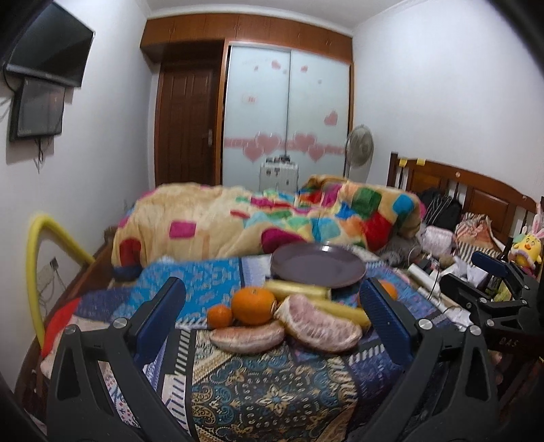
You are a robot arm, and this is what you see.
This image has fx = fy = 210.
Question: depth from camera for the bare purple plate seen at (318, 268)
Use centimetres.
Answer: 41.6 cm

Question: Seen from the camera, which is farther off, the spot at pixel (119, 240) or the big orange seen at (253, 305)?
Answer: the spot at pixel (119, 240)

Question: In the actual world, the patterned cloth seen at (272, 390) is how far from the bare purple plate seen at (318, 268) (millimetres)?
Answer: 280 mm

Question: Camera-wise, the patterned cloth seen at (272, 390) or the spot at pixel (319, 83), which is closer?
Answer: the patterned cloth seen at (272, 390)

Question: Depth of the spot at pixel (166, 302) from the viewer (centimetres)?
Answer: 8.5 cm

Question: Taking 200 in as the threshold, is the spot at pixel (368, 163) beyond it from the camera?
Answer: no

